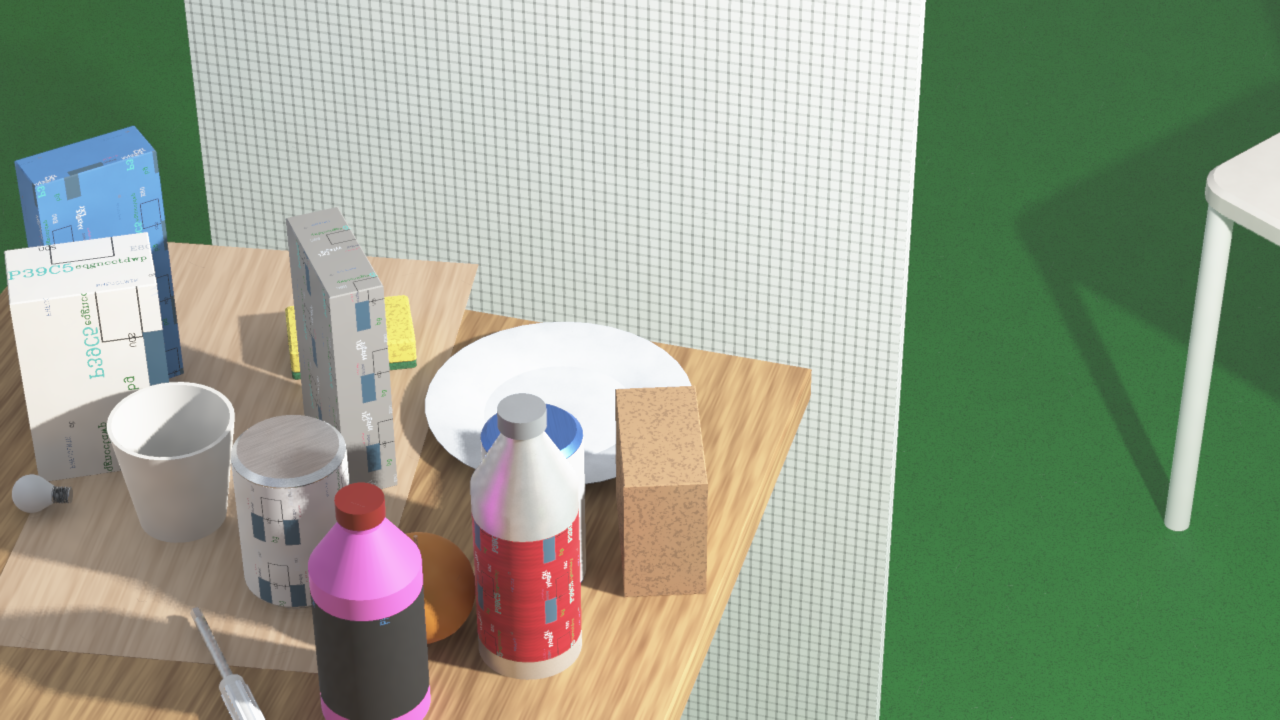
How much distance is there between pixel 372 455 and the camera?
1936mm

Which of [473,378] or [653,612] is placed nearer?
[653,612]

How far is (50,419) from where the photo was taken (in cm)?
193.4

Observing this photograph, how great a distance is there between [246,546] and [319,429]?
91 millimetres

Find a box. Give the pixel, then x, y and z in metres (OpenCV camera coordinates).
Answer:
(661, 491), at (0.014, 0.084, 1.814)

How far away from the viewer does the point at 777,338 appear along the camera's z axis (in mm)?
2442

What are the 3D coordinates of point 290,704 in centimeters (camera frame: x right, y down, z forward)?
(-22.1, 21.8, 178.6)

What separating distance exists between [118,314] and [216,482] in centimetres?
13.1

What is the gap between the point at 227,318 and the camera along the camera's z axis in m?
2.119

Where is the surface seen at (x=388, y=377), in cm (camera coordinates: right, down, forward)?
(-16.9, 1.2, 190.3)

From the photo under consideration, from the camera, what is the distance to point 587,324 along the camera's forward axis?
82.18 inches

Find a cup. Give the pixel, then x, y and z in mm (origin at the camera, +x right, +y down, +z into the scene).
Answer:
[175, 457], at (-305, 64, 1855)

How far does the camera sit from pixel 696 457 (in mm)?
1833

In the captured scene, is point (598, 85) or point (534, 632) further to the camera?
point (598, 85)

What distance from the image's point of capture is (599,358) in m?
2.064

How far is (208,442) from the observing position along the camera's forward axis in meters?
1.933

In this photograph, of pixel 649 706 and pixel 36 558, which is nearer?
pixel 649 706

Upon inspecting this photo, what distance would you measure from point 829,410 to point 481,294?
12.80 inches

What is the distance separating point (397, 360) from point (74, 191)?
27.3 cm
